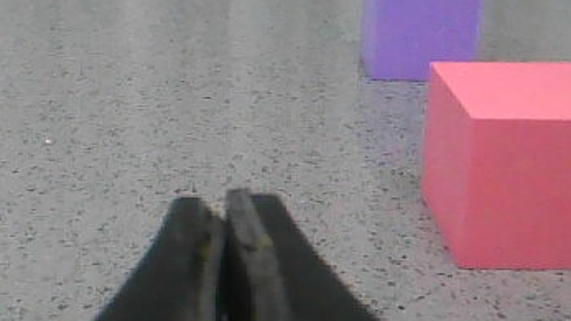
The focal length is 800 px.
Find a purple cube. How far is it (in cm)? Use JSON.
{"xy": [420, 7], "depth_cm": 47.5}
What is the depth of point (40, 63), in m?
0.52
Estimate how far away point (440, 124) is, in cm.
32.2
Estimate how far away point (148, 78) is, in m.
0.50
